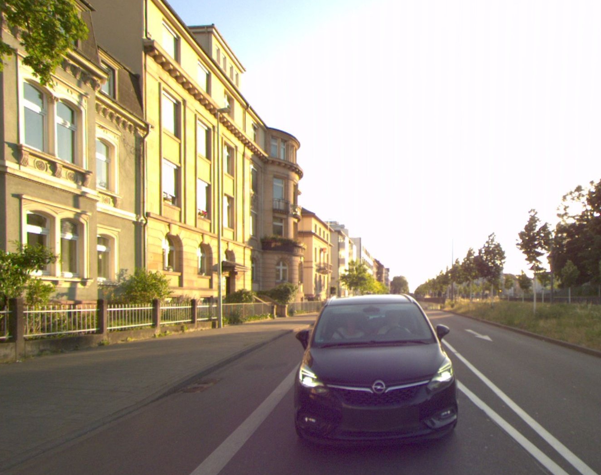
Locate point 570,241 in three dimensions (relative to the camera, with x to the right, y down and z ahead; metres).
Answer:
(49.66, 0.02, 67.95)

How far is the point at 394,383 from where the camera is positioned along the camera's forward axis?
375 cm

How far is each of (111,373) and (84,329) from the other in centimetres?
454

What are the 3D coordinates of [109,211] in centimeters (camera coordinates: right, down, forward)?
(-761, -86, 1974)

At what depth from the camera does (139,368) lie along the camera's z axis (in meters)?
10.1

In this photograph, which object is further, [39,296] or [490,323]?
[490,323]

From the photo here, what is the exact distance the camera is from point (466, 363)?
9139 mm

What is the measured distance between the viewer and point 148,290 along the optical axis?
20010 mm

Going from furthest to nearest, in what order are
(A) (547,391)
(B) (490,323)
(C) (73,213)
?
(B) (490,323) > (C) (73,213) > (A) (547,391)

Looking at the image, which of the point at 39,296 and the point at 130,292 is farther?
the point at 130,292

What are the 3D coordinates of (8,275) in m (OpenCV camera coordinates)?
(-5.76, 0.90, 9.87)

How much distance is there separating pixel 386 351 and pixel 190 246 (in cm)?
2219

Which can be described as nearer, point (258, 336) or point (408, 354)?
point (408, 354)

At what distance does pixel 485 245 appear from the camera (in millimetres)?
30180

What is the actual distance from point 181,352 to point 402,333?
27.3 ft

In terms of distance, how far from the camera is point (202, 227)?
2753cm

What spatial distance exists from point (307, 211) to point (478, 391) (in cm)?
5139

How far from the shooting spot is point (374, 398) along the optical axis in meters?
3.57

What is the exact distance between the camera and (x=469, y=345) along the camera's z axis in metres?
12.1

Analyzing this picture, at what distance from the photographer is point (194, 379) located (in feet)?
28.8

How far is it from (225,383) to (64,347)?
534 centimetres

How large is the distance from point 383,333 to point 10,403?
19.6 feet

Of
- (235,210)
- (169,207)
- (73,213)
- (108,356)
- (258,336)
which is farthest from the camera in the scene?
(235,210)
